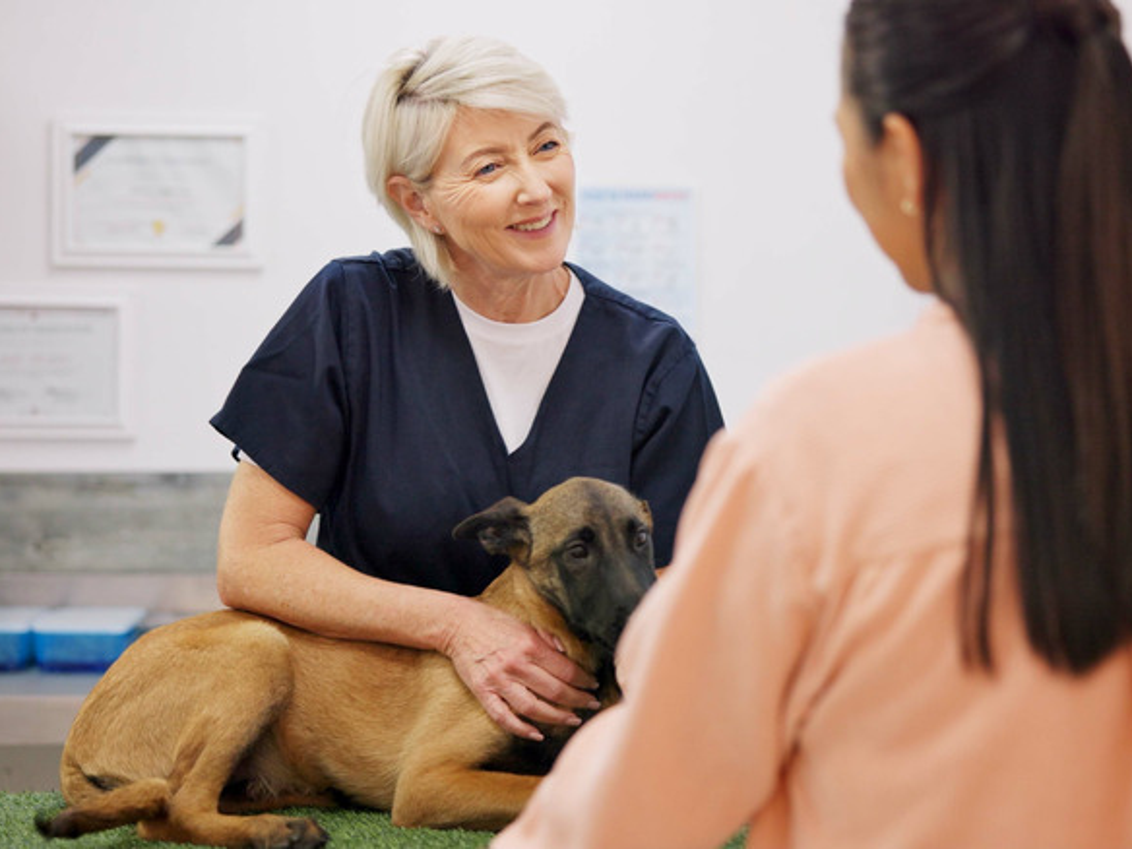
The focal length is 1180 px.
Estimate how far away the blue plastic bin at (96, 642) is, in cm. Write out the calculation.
Endpoints: (32, 628), (142, 628)
True span ≈ 28.5 cm
Span in pixels = 142 - 32 = 110 px
Distance = focal length * true span / span in pixels = 1180 * 28.5 / 110 = 305.7 cm
